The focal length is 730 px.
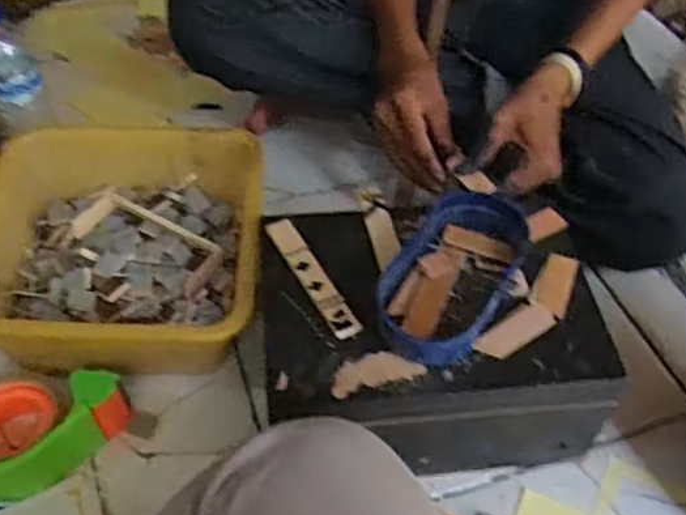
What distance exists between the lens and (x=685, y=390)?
708 mm

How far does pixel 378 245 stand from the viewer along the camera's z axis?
25.43 inches

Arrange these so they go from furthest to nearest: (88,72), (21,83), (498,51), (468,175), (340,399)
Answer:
(88,72) > (498,51) > (21,83) > (468,175) > (340,399)

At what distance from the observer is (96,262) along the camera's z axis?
0.692 meters

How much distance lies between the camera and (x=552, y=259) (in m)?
0.636

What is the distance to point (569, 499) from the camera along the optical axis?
642 millimetres

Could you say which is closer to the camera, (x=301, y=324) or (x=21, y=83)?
(x=301, y=324)

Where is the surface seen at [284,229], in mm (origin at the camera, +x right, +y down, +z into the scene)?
(-53, -25, 658)

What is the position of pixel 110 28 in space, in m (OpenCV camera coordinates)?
(-0.370, -0.365, 1.146)

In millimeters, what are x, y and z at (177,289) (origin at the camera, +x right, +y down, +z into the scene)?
(-160, 31, 698)

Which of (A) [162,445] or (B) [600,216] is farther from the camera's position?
(B) [600,216]

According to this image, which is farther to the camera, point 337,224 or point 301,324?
point 337,224

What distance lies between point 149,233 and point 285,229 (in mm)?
168

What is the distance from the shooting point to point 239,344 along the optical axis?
73.5cm

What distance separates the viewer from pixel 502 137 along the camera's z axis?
698 mm

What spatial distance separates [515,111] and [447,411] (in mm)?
300

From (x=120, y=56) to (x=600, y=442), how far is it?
0.852m

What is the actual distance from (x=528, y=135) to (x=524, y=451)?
29.0cm

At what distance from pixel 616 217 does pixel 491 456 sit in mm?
290

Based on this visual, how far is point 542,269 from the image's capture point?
2.059 feet

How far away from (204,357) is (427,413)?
0.830 feet

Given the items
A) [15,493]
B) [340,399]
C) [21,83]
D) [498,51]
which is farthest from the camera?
[498,51]

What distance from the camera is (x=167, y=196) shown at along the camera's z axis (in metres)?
0.783
